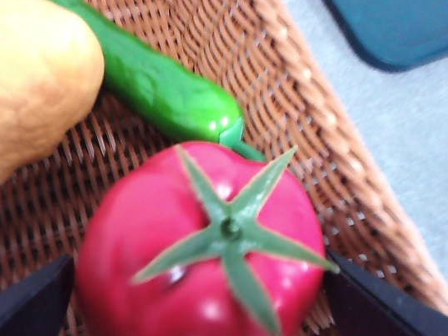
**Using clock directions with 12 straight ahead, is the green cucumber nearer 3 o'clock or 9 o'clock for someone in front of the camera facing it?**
3 o'clock

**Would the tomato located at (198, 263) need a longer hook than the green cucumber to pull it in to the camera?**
no

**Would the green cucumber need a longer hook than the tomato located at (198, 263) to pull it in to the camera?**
yes

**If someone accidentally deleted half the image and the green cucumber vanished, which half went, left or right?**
left

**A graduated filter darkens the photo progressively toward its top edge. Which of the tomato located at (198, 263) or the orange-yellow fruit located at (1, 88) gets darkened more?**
the orange-yellow fruit

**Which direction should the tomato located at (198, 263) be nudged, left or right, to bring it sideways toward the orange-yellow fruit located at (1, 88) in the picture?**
left

